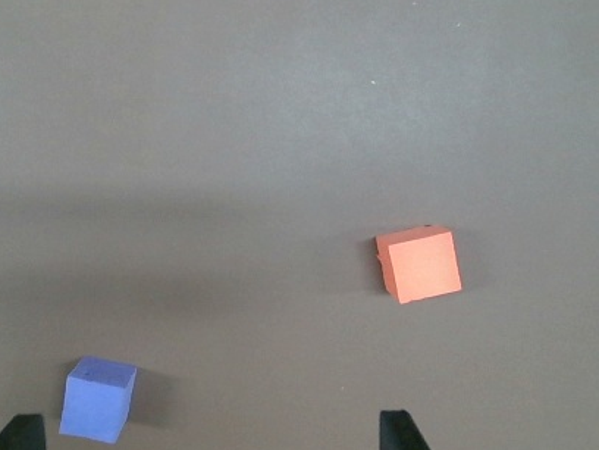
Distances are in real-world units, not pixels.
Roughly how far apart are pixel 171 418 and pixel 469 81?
0.478 metres

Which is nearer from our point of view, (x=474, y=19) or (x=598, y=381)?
(x=474, y=19)

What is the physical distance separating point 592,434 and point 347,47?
497 mm

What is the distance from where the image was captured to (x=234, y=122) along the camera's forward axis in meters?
0.579

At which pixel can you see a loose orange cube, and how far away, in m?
(419, 263), 0.552 m

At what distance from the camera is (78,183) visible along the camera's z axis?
579 mm

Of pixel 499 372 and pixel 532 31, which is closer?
pixel 532 31

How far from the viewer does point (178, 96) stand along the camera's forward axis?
0.572m

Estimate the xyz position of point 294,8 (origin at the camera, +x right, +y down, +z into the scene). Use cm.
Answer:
(-0.6, -21.7, 56.6)

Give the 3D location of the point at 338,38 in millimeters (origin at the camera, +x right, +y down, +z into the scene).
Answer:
(38, -187, 573)

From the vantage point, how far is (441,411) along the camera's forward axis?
0.640m

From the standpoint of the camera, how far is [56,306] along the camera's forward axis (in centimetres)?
59.7

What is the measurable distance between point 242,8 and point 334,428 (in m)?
0.458

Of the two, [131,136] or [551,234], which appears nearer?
[131,136]

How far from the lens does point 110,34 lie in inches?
21.98

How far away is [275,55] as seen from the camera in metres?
0.572

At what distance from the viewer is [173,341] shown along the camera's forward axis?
611mm

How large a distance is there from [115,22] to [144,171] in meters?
0.153
